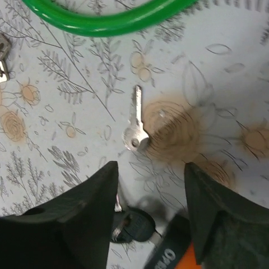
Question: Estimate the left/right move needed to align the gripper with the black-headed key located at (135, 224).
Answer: The side offset from the fingertips to the black-headed key located at (135, 224) works out to 1.1 centimetres to the left.

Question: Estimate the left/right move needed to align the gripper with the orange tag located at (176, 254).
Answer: The side offset from the fingertips to the orange tag located at (176, 254) works out to 1.5 centimetres to the right.

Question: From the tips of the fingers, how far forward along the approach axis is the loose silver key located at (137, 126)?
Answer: Along the tool axis, the loose silver key located at (137, 126) sits beyond the tool tip by 2.7 centimetres.

